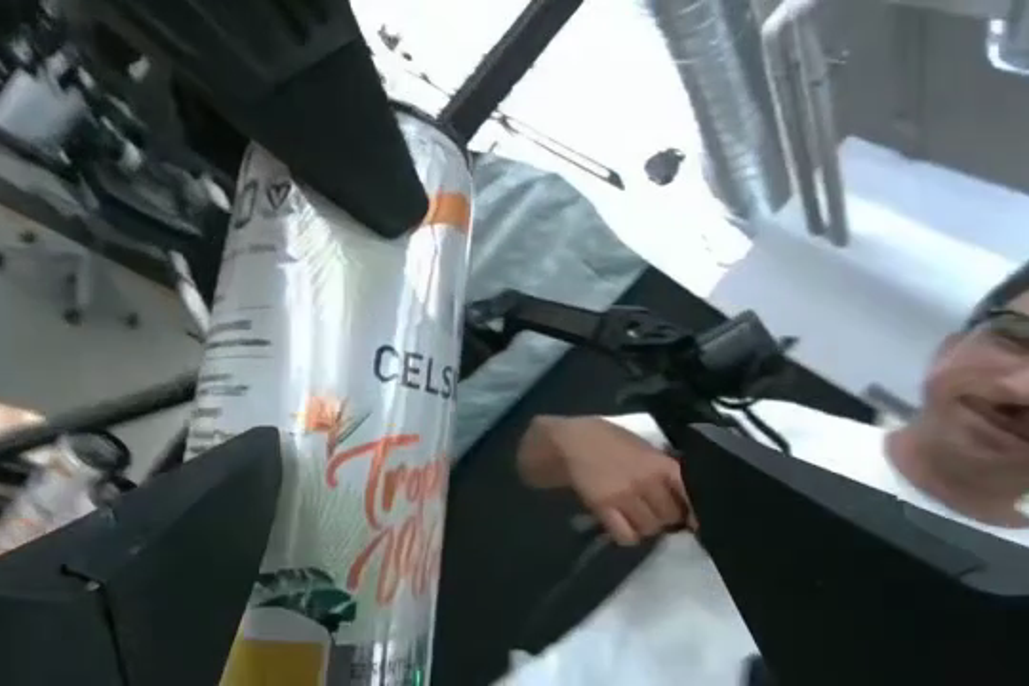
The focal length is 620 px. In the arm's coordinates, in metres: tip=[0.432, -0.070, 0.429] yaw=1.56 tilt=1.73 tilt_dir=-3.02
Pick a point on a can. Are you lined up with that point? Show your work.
Can: at (353, 439)
Going straight down, the gripper lands at: (364, 601)
Error right in the picture: about -0.020 m
Error up in the picture: about 0.010 m
Picture right, in the arm's axes = (cos(yaw), sin(yaw)) = (cos(1.56), sin(1.56)) = (0.011, 1.000)
Picture up, in the arm's axes = (-sin(yaw), cos(yaw)) = (-1.000, 0.011)
Move = error right * picture right + error up * picture up = -0.020 * (0.011, 1.000) + 0.010 * (-1.000, 0.011) = (-0.010, -0.020) m
New position = tip + move = (0.432, -0.070) + (-0.010, -0.020) = (0.422, -0.090) m
Length of the move = sqrt((-0.010)^2 + (-0.020)^2) = 0.022 m
Lined up (within 0.02 m)? 0.022 >= 0.02, so no
